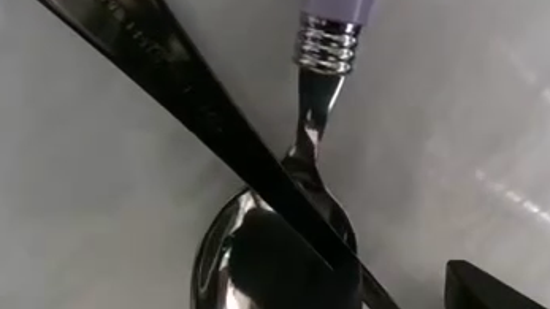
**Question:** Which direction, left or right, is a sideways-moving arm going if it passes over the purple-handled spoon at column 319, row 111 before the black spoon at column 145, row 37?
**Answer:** left

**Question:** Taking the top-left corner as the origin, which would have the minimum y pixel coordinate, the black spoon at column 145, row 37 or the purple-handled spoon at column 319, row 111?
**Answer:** the black spoon

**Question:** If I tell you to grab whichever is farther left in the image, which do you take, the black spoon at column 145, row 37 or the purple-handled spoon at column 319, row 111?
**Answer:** the black spoon

